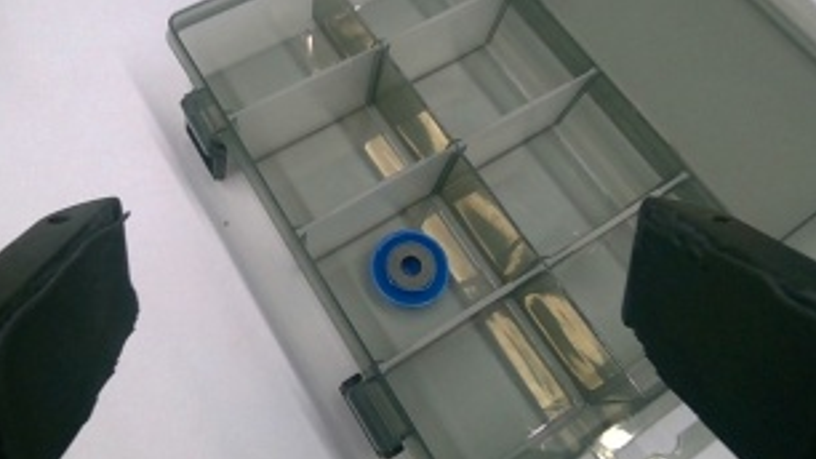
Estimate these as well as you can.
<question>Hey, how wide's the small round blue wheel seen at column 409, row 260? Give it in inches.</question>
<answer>Roughly 1.1 inches.</answer>
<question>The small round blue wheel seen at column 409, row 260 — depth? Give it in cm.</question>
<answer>I'd say 22.1 centimeters.</answer>
